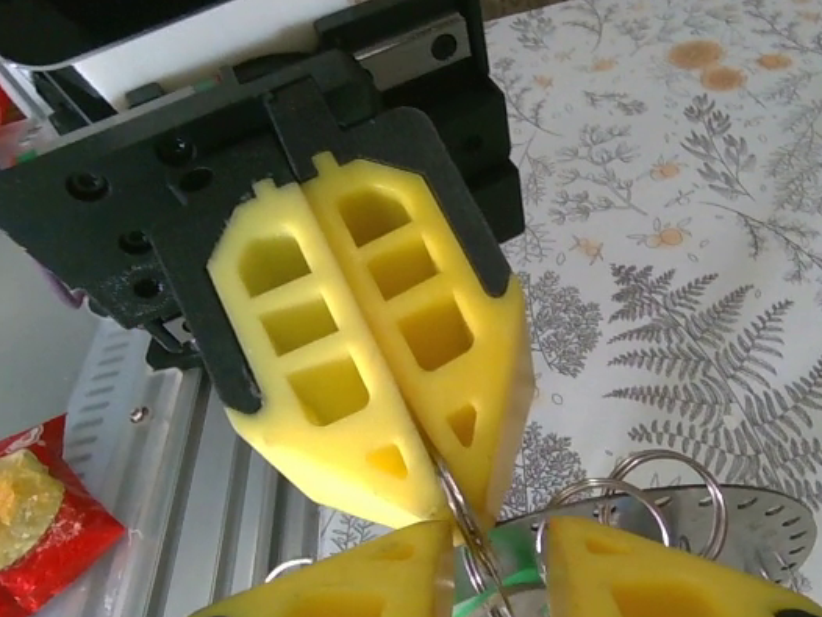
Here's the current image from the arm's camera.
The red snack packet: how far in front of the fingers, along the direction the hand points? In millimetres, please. about 133 mm
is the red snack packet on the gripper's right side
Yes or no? no
